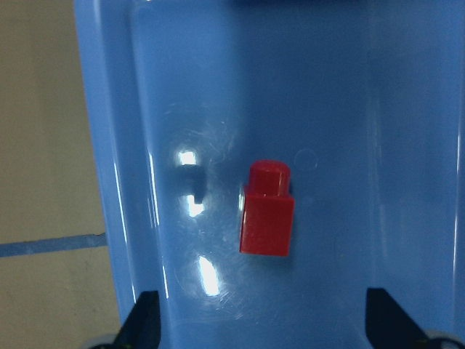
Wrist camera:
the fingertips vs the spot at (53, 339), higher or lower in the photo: higher
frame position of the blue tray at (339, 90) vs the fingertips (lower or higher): higher
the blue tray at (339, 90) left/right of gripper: right
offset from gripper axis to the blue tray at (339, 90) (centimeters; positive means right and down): 6, -11
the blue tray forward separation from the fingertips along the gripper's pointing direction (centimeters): 8
